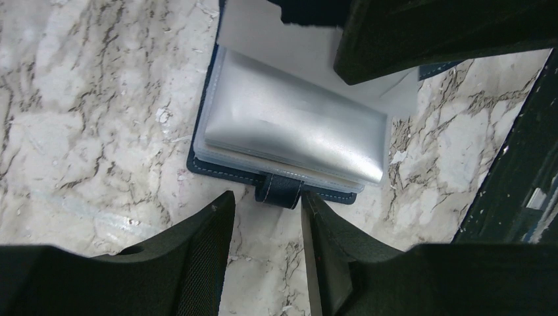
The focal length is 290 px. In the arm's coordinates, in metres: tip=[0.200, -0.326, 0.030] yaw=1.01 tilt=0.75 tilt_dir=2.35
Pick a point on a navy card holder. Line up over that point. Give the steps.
Navy card holder: at (289, 131)
Spot straight below the gripper: (266, 195)
Error right in the picture ~ 0.008 m
Error up in the picture ~ 0.034 m
Picture right, in the arm's axes = (cos(yaw), sin(yaw)) = (cos(1.01), sin(1.01)) = (0.532, 0.847)
Picture up, in the arm's axes = (-sin(yaw), cos(yaw)) = (-0.847, 0.532)
Move = error right * picture right + error up * picture up = 0.008 * (0.532, 0.847) + 0.034 * (-0.847, 0.532) = (-0.025, 0.025) m
Target = tip + move = (0.200, -0.326) + (-0.025, 0.025) = (0.175, -0.301) m
Distance to move = sqrt((-0.025)**2 + 0.025**2) = 0.035 m
Lined up already (within 0.02 m)? 0.035 >= 0.02, so no
